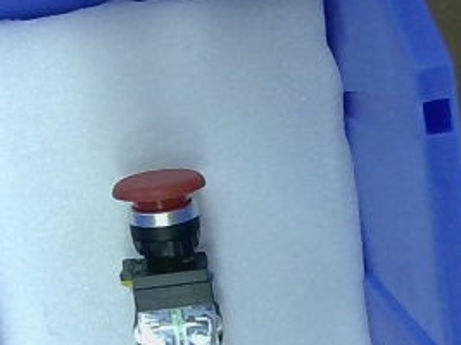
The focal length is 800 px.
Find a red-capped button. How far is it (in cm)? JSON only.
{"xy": [164, 190], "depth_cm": 31.5}
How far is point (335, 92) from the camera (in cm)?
34.1
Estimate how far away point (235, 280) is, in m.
0.356
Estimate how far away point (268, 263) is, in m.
0.355
